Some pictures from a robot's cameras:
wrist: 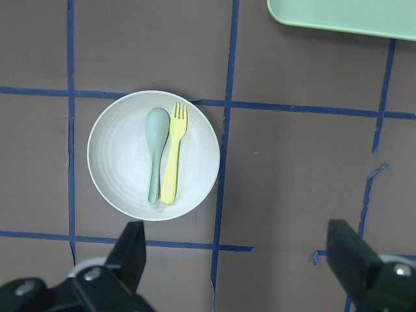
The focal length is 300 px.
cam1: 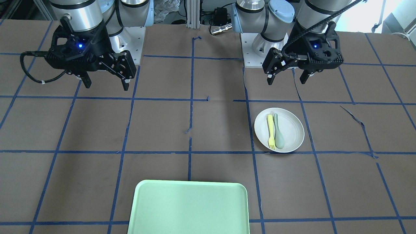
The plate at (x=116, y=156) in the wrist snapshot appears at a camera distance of 48 cm.
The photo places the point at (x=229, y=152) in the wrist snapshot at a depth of 48 cm.
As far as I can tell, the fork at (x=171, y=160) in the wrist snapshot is 47 cm from the camera.
